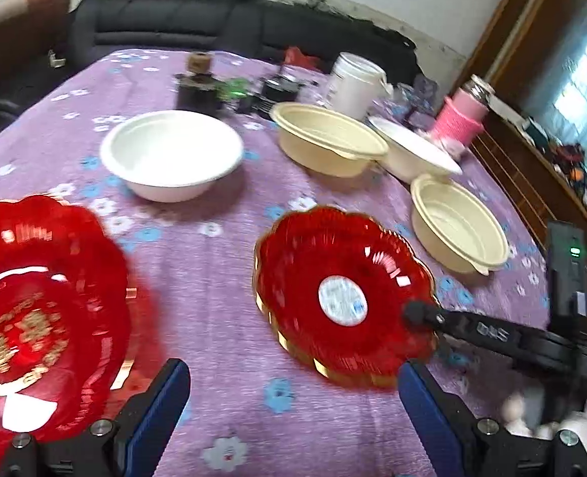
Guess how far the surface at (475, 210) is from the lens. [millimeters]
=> 376
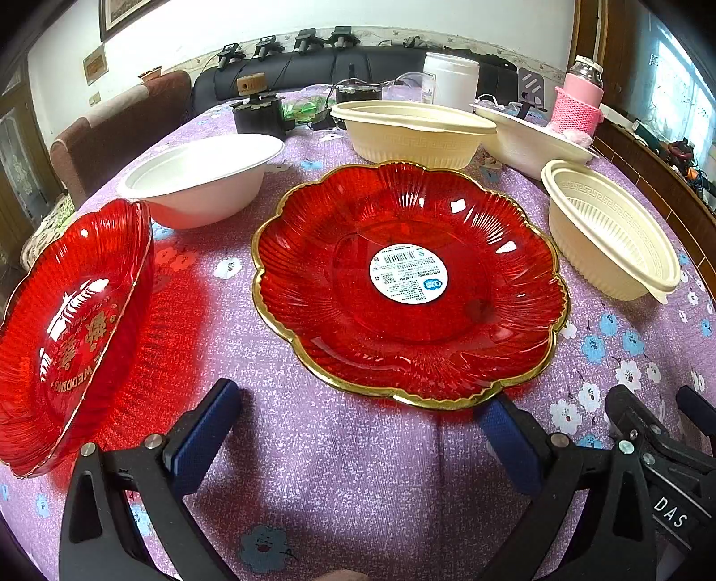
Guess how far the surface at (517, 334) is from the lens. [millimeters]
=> 113
